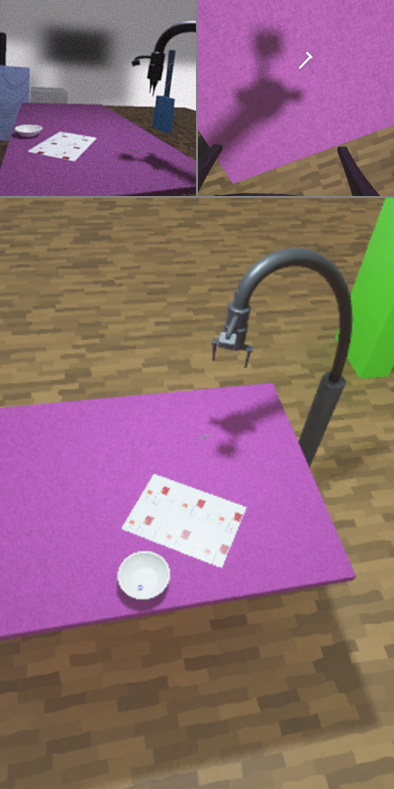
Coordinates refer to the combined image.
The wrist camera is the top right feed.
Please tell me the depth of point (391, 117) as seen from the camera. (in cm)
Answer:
42.4 centimetres
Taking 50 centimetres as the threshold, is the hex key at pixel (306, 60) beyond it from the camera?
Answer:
nope
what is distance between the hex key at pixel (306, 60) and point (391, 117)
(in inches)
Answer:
9.8 inches
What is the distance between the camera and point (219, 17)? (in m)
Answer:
0.344 metres
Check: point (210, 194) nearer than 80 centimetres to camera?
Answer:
nope
